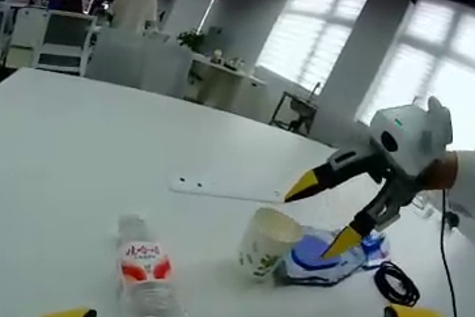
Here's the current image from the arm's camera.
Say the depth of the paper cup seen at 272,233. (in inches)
It's about 12.6 in away.
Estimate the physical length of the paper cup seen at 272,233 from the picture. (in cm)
Estimated 8.9 cm.
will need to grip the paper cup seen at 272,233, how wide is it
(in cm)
About 5.4 cm.
